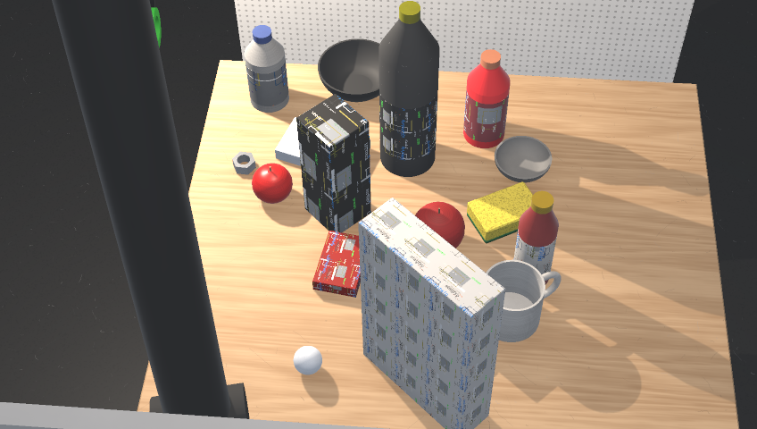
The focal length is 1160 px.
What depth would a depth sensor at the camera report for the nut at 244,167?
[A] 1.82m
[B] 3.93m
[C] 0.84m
[A] 1.82m

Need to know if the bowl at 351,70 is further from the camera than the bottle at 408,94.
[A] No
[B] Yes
[B] Yes

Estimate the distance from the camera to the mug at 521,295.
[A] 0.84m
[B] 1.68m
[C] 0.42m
[B] 1.68m

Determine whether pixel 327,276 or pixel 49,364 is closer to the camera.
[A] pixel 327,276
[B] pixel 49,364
[A] pixel 327,276

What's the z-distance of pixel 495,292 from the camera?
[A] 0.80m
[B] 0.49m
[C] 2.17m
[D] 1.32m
[D] 1.32m

